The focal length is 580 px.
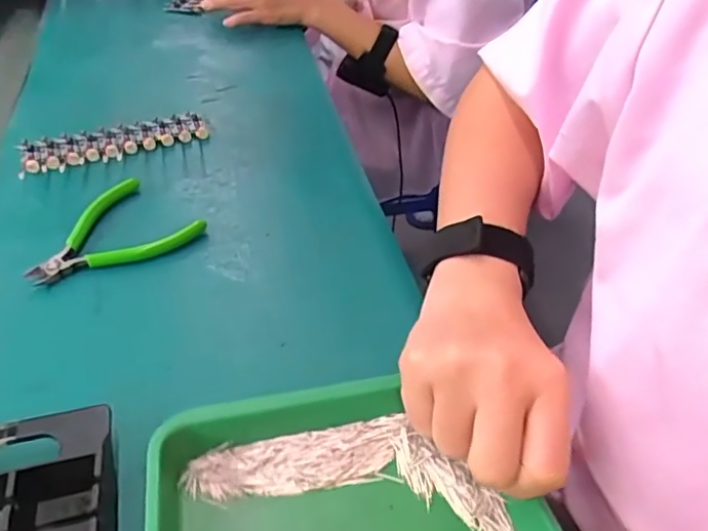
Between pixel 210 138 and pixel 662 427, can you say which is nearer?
pixel 662 427

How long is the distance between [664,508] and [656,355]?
2.56 inches

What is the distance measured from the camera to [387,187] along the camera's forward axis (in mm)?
900

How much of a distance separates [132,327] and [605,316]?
0.892 ft

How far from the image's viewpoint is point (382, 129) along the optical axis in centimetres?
83.1

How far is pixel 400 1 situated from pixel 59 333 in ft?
1.812

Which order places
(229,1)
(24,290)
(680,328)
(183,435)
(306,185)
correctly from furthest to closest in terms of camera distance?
(229,1) → (306,185) → (24,290) → (183,435) → (680,328)

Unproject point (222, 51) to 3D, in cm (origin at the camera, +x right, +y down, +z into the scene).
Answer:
(-15.0, -24.3, 65.6)

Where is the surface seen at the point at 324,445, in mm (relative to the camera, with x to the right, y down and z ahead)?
(-14, 89, 285)

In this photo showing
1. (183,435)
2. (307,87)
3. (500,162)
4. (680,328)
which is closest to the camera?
(680,328)

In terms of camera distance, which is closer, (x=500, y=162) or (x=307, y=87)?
(x=500, y=162)

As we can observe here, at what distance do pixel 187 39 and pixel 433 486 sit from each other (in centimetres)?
60.6

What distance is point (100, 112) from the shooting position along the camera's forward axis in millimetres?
634

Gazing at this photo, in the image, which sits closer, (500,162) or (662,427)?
(662,427)

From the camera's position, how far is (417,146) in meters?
0.868

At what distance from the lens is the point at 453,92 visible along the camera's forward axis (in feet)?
2.232

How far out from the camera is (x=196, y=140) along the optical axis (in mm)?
516

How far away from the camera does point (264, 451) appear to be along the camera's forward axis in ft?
0.925

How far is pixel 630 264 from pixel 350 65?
1.897 ft

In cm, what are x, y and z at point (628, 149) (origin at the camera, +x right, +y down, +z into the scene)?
(11.9, -5.0, 25.0)

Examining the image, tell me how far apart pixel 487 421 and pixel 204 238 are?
25.8 cm

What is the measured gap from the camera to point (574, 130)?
28.0cm

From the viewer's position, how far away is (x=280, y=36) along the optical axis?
2.248ft
